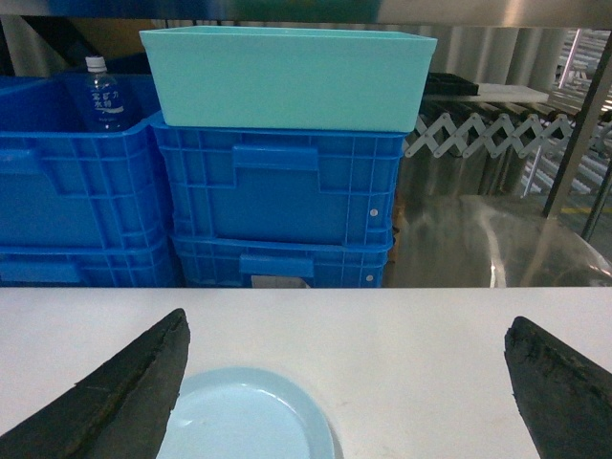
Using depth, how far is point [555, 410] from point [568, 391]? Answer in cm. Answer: The estimated distance from point [568, 391] to point [555, 410] is 0.7 centimeters.
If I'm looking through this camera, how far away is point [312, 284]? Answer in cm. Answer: The distance from the camera to point [312, 284] comes out to 56.4 centimeters.
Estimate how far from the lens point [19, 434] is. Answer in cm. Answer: In camera coordinates, point [19, 434] has a depth of 6.1 centimeters.
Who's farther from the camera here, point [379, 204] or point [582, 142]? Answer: For point [379, 204] versus point [582, 142], the deeper object is point [582, 142].
